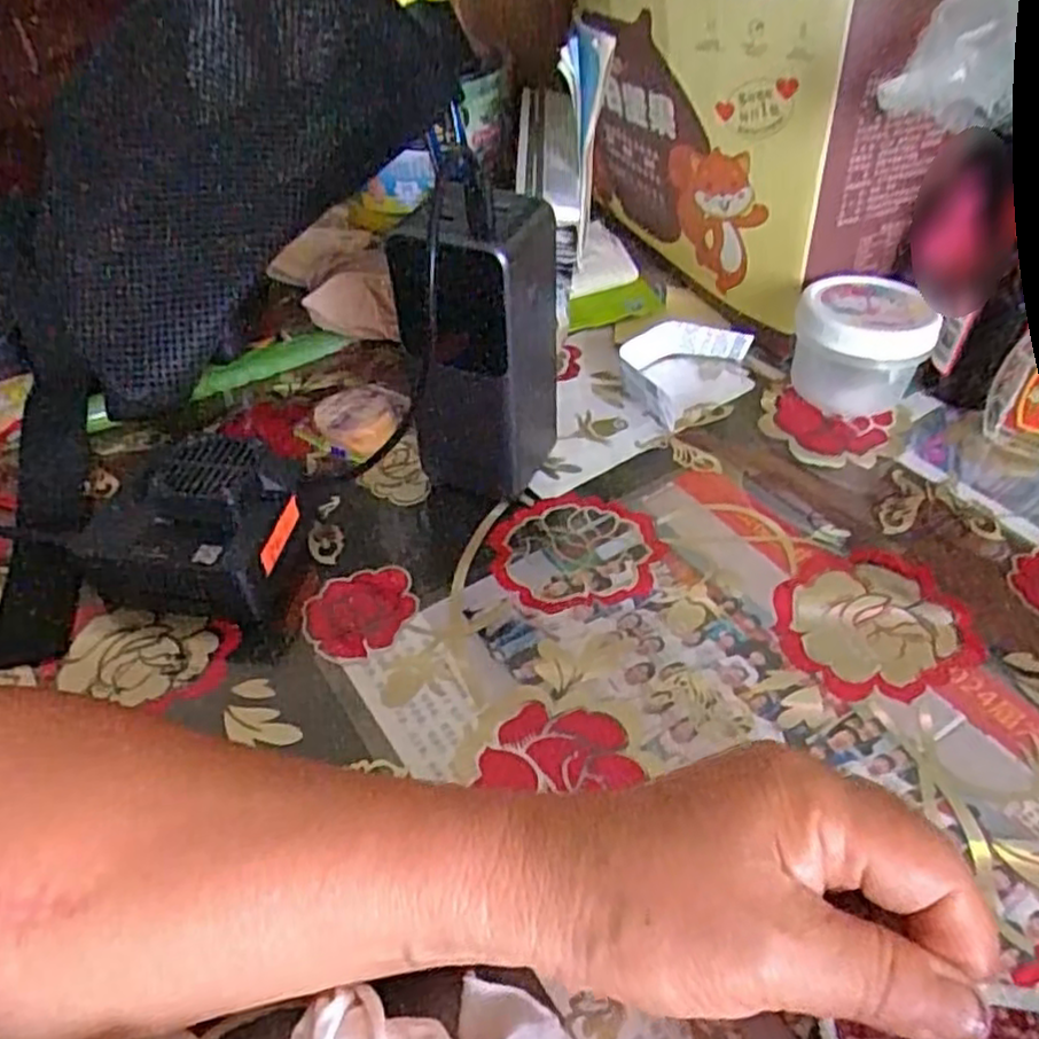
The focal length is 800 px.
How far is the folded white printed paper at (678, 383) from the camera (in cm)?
44.0
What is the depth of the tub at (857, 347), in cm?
42.1
